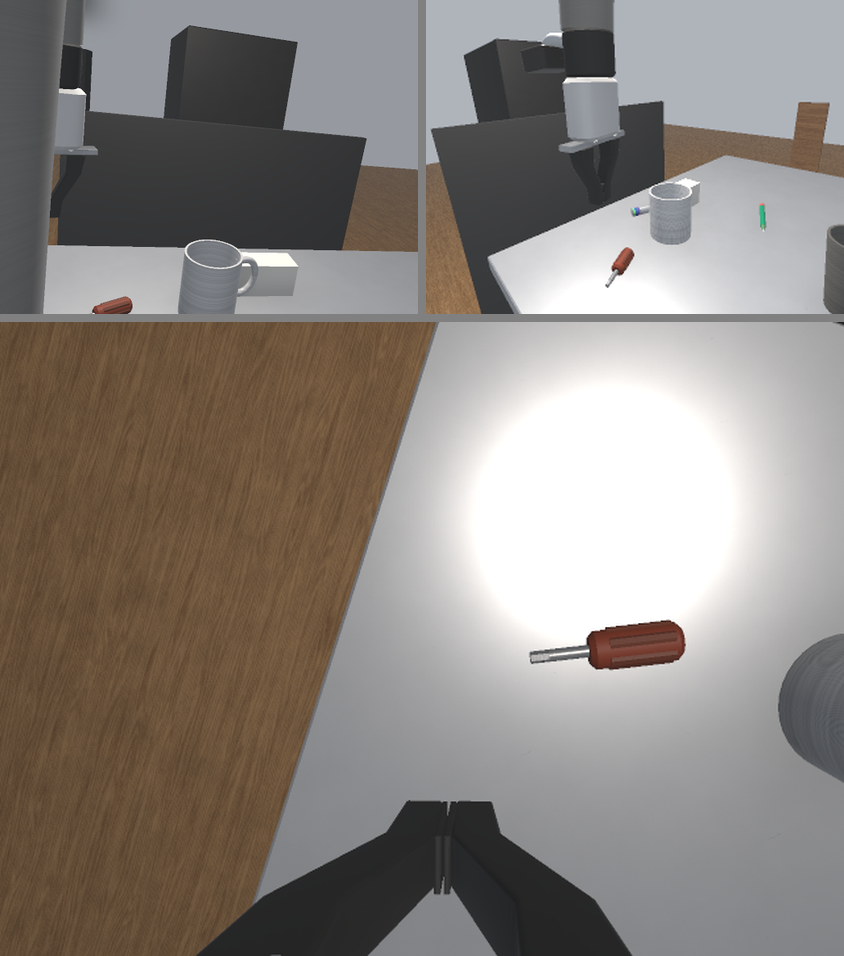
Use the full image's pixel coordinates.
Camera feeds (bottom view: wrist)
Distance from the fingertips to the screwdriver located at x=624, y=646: 7 in.
